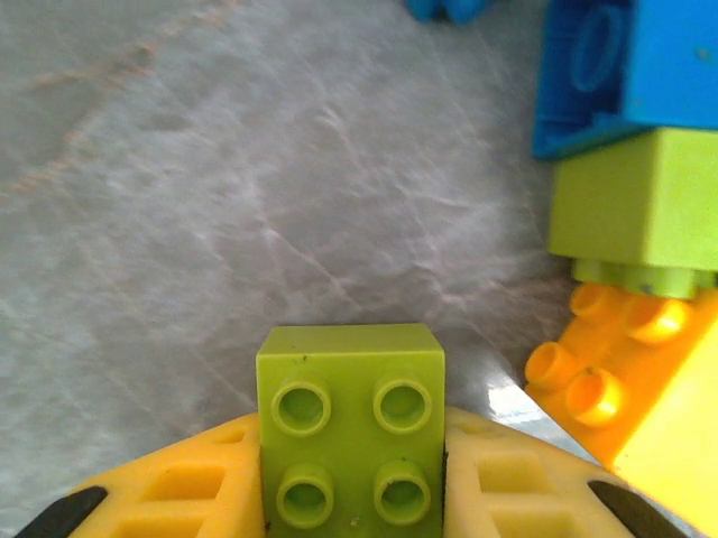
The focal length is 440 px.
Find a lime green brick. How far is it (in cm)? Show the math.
Position in the image: (350, 395)
Edge pixels: (260, 430), (443, 430)
Apparent size = 443 − 260 = 183 px
True size ≈ 3.1 cm
Distance = focal length × true size / apparent size = 440 × 3.1 / 183 = 7.5 cm
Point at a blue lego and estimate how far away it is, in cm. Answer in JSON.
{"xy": [629, 67], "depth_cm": 6.0}
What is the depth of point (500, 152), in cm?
9.0
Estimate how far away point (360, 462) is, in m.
0.07
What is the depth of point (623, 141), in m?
0.07
